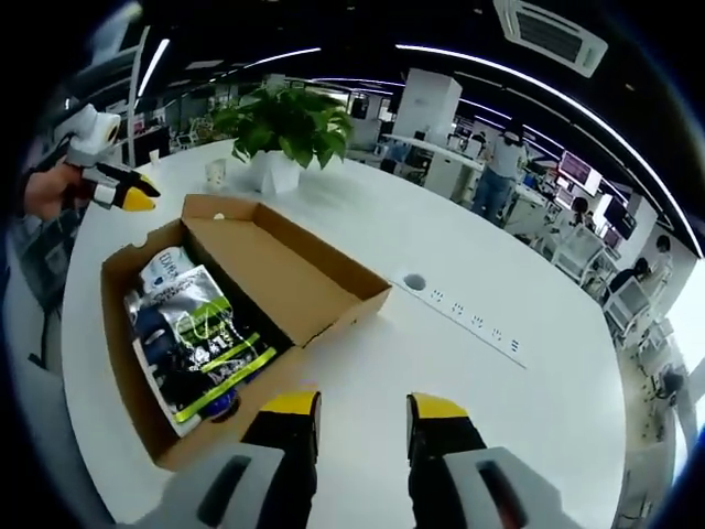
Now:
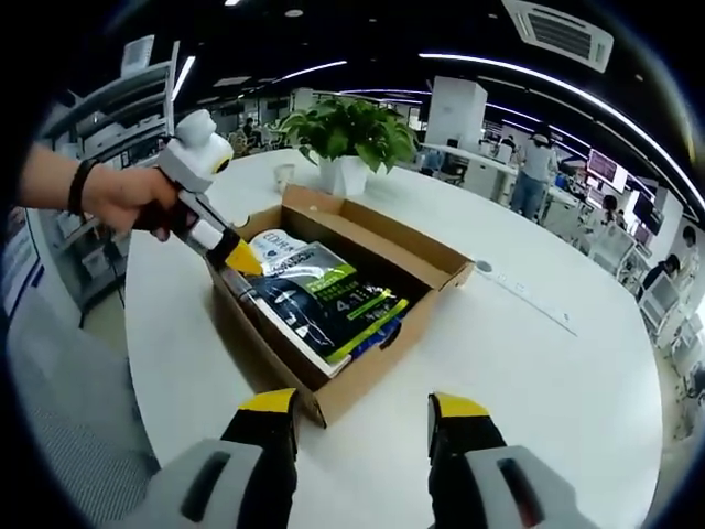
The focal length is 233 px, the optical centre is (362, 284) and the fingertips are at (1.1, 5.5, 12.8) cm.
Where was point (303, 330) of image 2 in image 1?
[161, 379]
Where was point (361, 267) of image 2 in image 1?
[237, 301]
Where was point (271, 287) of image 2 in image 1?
[147, 324]
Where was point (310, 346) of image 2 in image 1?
[164, 399]
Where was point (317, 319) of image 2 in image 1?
[175, 368]
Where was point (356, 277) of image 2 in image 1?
[228, 314]
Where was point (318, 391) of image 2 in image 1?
[169, 450]
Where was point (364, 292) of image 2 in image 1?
[229, 336]
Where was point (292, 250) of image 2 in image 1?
[176, 277]
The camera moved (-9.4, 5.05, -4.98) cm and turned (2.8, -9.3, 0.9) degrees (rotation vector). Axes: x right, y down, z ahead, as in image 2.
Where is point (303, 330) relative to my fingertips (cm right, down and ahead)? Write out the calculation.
Same point in image 1: (161, 379)
Lens distortion: too large to triangulate
Estimated depth ≈ 20.2 cm
Right of the camera ≈ -5.3 cm
Down from the camera ≈ 4.1 cm
Offset = (right, down, depth) - fingertips = (-5.3, 4.1, 20.2) - (1.1, 5.5, 12.8) = (-6.4, -1.4, 7.4) cm
If I closed now, would that point be between the fingertips? no
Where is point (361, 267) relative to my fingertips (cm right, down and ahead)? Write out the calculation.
Same point in image 1: (237, 301)
Lens distortion: too large to triangulate
Estimated depth ≈ 28.4 cm
Right of the camera = (x - centre x) × depth / focal length = (361 - 362) × 28.4 / 233 = -0.1 cm
Down from the camera = (y - centre y) × depth / focal length = (267 - 284) × 28.4 / 233 = -2.1 cm
Offset = (right, down, depth) - fingertips = (-0.1, -2.1, 28.4) - (1.1, 5.5, 12.8) = (-1.2, -7.6, 15.6) cm
If I closed now, would that point be between the fingertips? no
